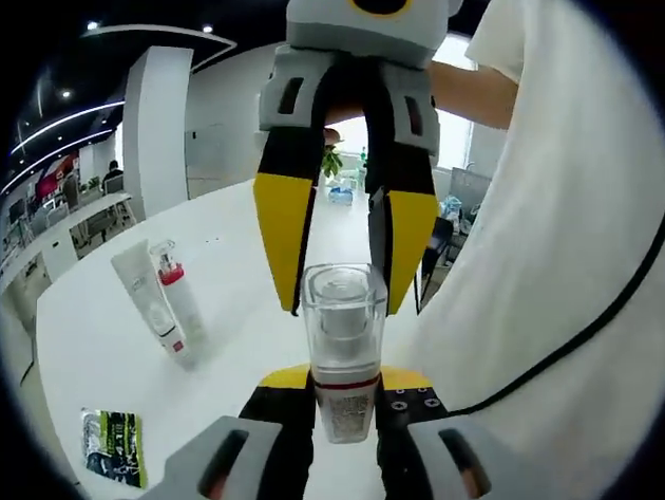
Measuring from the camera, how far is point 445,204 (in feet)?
4.764

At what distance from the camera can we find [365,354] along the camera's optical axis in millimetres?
76

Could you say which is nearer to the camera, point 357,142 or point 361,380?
point 361,380

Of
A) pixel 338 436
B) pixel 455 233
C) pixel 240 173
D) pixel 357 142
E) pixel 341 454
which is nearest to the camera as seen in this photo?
pixel 338 436

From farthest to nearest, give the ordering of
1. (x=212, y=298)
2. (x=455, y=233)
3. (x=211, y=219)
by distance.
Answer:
(x=455, y=233) > (x=211, y=219) > (x=212, y=298)

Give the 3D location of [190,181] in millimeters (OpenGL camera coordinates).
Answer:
(-2321, 1150, -2989)

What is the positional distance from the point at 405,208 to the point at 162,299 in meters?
0.320

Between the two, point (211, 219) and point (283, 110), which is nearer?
point (283, 110)

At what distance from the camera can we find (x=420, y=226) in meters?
0.079

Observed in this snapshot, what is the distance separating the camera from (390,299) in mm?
81

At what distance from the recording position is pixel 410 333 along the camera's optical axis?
351mm

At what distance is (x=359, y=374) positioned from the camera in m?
0.076

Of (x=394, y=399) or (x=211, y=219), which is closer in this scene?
(x=394, y=399)

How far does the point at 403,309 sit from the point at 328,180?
988mm

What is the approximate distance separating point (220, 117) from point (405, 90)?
3.425 m

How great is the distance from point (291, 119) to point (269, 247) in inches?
2.03

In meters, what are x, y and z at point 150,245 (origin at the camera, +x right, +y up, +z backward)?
(-0.618, 0.026, -0.569)

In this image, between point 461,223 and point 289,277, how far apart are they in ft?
5.474

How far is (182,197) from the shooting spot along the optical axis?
93.11 inches

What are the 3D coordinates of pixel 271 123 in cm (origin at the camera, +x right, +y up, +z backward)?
(-2.4, 5.0, -7.6)

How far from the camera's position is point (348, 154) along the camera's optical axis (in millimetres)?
2279

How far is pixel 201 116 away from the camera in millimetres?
2512

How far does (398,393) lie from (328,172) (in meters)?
1.214
